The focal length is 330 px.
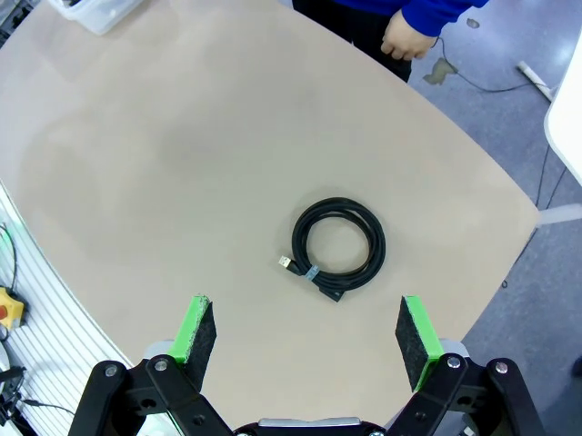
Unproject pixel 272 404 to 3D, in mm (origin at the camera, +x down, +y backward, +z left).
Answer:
(257, -423, 29)

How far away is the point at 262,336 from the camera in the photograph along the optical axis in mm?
434

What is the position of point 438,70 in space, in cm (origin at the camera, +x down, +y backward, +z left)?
(-73.7, -136.7, -70.1)

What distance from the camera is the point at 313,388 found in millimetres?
423

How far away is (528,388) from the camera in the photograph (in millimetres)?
1196

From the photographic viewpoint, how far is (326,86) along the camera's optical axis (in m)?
0.467

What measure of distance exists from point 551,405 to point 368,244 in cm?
174.8

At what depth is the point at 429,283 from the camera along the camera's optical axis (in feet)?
1.411

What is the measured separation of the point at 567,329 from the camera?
3.960 ft

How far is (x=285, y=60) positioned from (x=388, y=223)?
29.4 cm

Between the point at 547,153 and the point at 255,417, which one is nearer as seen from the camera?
the point at 255,417

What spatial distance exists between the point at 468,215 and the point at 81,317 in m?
0.764

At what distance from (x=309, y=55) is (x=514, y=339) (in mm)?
1486

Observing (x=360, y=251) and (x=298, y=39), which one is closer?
(x=360, y=251)

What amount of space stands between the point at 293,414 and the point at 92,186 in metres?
0.469

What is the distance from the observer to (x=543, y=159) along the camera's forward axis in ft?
4.248

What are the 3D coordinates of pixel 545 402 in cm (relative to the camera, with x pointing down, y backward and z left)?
(93.8, -117.6, -132.2)

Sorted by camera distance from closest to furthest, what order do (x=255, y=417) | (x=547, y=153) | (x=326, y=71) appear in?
1. (x=255, y=417)
2. (x=326, y=71)
3. (x=547, y=153)

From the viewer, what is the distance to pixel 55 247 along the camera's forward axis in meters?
0.464

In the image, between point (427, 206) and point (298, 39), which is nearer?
point (427, 206)

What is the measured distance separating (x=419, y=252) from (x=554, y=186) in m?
1.423

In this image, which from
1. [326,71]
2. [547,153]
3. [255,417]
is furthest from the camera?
[547,153]

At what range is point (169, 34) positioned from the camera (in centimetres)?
49.4
